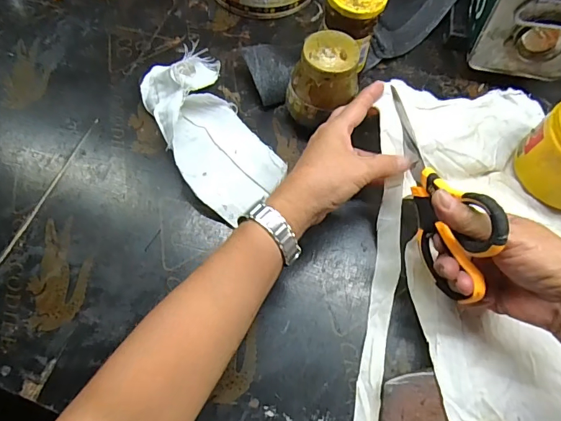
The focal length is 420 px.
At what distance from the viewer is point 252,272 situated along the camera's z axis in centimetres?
31.2

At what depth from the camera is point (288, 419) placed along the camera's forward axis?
34.1 cm

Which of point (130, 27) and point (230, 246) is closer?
point (230, 246)

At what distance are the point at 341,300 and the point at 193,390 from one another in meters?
0.163

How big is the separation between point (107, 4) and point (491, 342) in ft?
1.883

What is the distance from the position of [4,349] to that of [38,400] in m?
0.054

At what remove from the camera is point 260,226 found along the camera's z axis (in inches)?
12.57

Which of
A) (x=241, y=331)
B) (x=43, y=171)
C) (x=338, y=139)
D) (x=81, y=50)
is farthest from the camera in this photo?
(x=81, y=50)

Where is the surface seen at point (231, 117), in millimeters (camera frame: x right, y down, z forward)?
(-55, -102, 456)

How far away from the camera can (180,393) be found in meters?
0.269

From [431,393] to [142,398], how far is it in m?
0.222

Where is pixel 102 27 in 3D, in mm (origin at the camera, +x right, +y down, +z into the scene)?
(-222, -228, 506)

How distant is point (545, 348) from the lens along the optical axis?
363mm

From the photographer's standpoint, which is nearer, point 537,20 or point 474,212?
point 474,212

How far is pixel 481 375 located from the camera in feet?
1.128

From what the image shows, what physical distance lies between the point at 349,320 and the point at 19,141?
1.256ft

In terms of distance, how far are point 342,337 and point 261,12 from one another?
0.404 meters

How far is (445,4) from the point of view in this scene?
21.27 inches

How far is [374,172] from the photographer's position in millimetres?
354

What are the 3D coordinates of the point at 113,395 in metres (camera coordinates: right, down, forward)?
(-0.105, 0.116, 0.255)

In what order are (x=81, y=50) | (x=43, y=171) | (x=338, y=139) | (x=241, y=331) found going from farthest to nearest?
(x=81, y=50) → (x=43, y=171) → (x=338, y=139) → (x=241, y=331)

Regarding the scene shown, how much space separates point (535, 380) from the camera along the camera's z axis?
348 millimetres

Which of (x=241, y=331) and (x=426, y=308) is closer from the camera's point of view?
(x=241, y=331)
